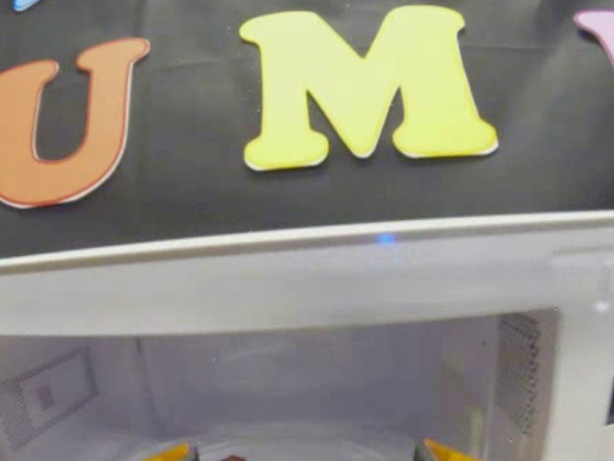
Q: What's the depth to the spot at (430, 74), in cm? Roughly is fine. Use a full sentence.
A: From the lens, the spot at (430, 74) is about 59 centimeters away.
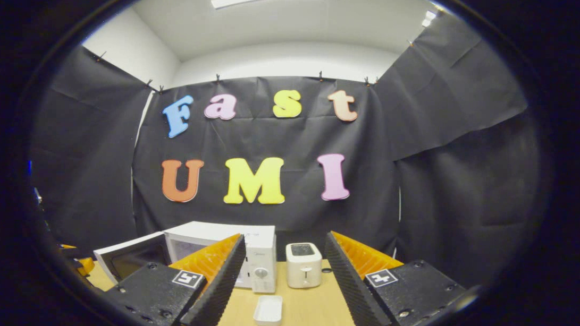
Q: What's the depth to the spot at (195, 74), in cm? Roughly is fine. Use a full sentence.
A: From the lens, the spot at (195, 74) is about 141 centimeters away.
